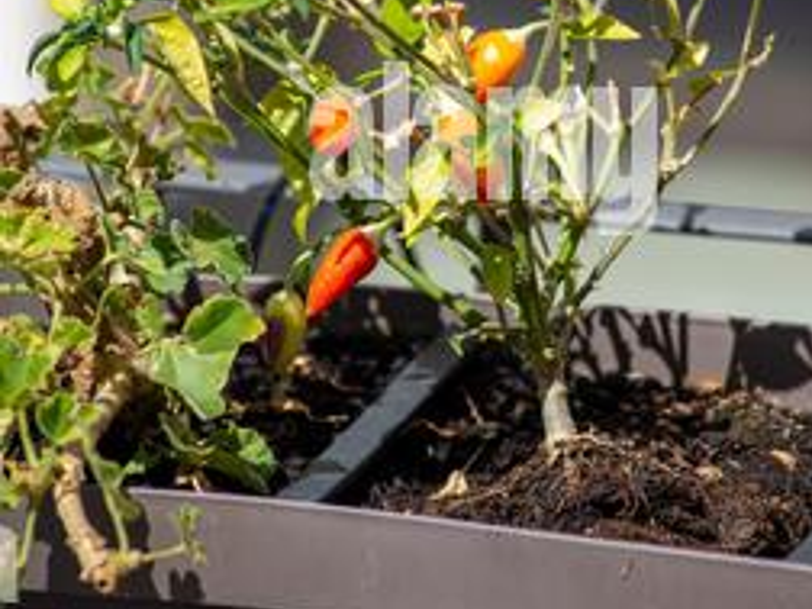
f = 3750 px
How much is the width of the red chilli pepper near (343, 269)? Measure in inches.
approximately 0.6 inches

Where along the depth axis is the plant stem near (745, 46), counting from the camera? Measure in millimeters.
approximately 1275 millimeters

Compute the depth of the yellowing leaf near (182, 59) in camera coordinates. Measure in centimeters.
approximately 120.2 centimeters

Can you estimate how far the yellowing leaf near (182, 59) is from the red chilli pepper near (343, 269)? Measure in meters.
approximately 0.121 meters

